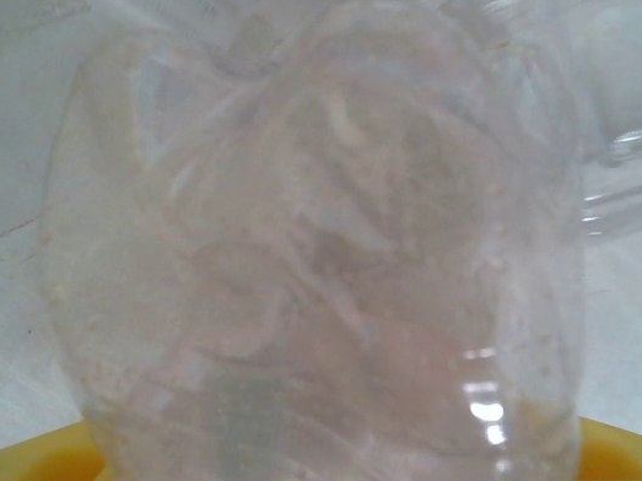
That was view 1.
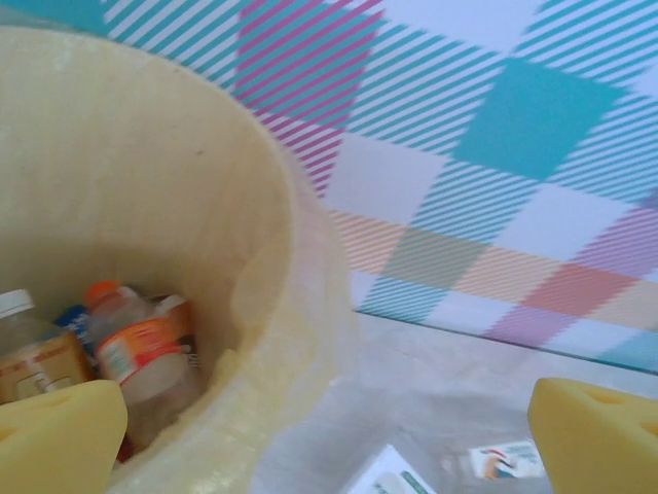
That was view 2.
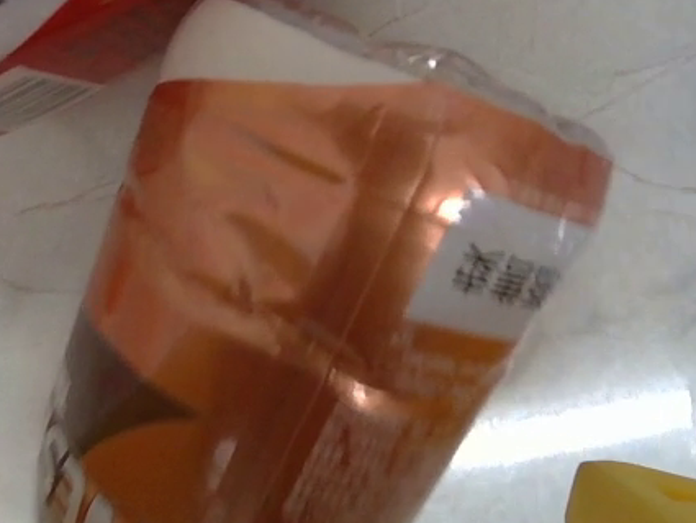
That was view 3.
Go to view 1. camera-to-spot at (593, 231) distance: 118 mm
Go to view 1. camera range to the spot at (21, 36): 125 mm
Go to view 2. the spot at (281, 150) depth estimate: 217 mm
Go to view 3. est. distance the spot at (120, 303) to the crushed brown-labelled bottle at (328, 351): 26 mm
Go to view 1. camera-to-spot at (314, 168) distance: 122 mm
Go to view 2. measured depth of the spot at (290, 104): 302 mm
